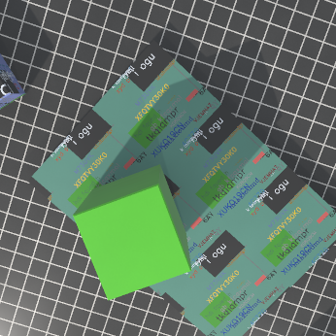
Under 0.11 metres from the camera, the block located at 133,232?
no
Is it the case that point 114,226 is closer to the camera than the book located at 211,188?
yes
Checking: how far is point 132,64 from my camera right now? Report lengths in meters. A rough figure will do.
0.24 metres
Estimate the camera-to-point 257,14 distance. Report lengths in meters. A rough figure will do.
0.25 metres
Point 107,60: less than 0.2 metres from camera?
no
